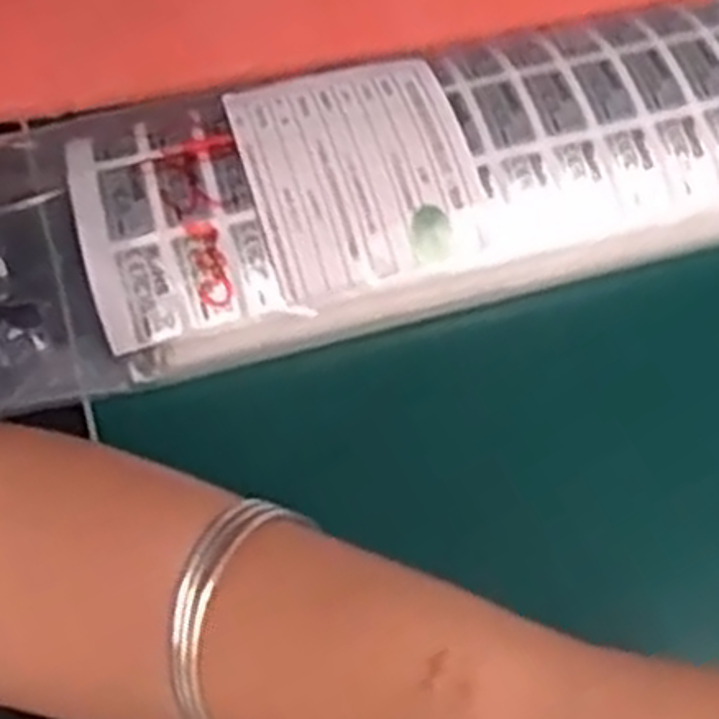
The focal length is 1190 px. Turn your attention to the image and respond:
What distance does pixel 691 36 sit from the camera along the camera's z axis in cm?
43.2

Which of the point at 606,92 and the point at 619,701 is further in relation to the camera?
the point at 606,92

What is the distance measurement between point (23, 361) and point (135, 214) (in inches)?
2.42

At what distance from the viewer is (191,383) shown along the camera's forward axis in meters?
0.407

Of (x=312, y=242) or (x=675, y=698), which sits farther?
(x=312, y=242)

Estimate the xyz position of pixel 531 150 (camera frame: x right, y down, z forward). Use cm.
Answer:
(6.0, -7.3, 41.0)

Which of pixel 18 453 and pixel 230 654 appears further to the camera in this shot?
pixel 18 453

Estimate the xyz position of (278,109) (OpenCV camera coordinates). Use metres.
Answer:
(-0.028, -0.088, 0.426)

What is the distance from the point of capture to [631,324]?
1.369ft

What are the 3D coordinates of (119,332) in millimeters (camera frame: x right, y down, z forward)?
(-77, -9, 398)

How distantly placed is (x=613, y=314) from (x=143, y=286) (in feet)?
0.529

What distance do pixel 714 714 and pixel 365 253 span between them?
215mm

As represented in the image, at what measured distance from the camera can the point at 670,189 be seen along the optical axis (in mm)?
408

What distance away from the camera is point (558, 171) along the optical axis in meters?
0.412

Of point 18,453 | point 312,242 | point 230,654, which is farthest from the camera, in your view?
point 312,242

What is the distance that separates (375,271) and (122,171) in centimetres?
9.2

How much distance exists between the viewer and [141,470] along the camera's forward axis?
33.9 cm

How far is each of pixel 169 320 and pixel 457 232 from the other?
0.100 metres

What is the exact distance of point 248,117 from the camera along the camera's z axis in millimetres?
425

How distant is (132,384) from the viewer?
402 mm

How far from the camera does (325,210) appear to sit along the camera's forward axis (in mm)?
400

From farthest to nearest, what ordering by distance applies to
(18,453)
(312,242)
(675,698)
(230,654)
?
1. (312,242)
2. (18,453)
3. (230,654)
4. (675,698)

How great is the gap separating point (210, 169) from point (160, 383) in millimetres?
74
